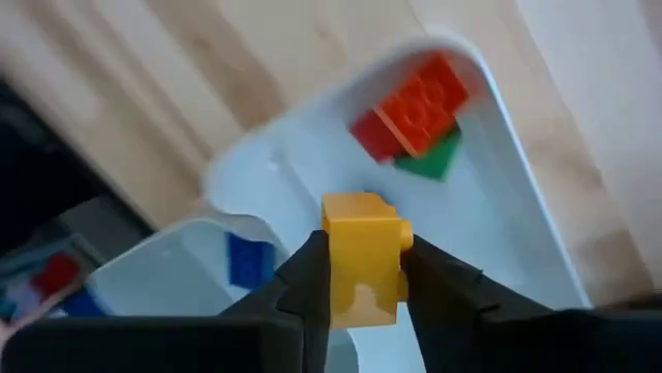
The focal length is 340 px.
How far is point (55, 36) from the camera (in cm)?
24.4
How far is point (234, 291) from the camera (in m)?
0.31
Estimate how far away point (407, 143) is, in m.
0.18
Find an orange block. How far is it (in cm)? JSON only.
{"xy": [420, 101], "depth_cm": 17.3}
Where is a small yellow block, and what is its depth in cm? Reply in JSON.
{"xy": [361, 254], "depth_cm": 9.5}
